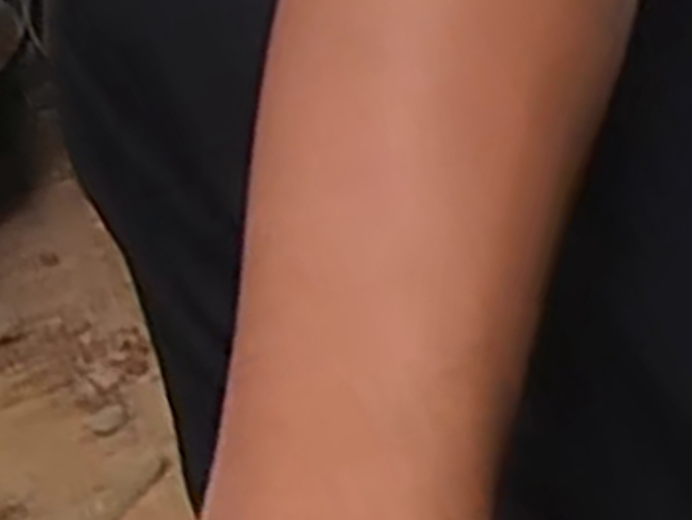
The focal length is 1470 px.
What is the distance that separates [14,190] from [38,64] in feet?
0.318

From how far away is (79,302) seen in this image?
2.994 ft

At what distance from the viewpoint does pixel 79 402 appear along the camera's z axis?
85.7 cm

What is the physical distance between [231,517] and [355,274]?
0.149ft

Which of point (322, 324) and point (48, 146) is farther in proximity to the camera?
point (48, 146)

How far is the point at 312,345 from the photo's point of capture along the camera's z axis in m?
0.246

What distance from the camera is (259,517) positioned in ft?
0.766

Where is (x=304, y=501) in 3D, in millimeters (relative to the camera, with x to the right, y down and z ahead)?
(-6, 37, 230)

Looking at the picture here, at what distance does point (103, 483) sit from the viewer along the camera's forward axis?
81.7 centimetres

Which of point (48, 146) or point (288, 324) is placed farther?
point (48, 146)

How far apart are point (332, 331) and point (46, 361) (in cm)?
66.3

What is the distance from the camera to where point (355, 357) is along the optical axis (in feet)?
0.796

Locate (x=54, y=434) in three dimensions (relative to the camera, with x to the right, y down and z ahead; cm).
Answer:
(-16.7, 10.0, 83.9)

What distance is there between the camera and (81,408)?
2.800 ft

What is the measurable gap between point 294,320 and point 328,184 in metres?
0.028

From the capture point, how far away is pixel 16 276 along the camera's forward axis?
92.6 centimetres

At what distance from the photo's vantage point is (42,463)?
824 millimetres

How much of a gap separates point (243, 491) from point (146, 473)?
0.601m

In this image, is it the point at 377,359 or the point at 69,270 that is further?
the point at 69,270

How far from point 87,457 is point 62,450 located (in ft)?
0.053

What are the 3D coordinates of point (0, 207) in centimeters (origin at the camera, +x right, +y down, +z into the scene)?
(-22.3, -3.4, 94.3)
